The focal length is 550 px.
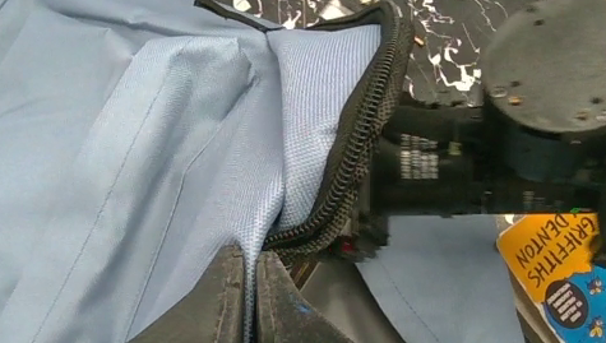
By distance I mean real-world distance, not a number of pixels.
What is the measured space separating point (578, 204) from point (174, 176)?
22.6cm

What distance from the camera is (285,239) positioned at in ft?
0.485

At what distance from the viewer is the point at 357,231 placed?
0.881 feet

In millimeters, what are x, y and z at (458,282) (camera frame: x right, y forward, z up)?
(99, 359, -71)

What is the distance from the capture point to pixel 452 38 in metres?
0.466

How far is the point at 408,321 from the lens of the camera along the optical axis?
0.346 meters

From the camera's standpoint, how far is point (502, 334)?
0.347 meters

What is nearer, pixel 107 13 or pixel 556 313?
pixel 556 313

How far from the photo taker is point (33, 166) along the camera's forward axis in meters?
0.405

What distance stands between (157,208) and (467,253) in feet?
0.667

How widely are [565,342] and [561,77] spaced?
0.237m

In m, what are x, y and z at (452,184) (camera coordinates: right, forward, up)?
(0.069, 0.262, -0.006)

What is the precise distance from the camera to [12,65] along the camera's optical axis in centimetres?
45.4

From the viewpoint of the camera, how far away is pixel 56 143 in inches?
16.20

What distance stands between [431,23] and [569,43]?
0.917 feet

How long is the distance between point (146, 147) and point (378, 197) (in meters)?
0.157

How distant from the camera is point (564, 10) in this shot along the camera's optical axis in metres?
0.210

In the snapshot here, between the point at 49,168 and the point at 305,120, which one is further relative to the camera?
the point at 49,168

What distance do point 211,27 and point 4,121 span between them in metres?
0.187

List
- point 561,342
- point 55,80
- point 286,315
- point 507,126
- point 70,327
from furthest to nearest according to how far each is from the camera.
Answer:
point 55,80, point 561,342, point 70,327, point 507,126, point 286,315

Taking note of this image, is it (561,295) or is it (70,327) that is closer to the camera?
(70,327)

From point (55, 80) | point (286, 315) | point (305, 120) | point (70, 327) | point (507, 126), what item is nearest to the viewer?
point (286, 315)

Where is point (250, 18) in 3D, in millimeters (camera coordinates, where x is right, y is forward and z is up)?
(-46, 478, 131)
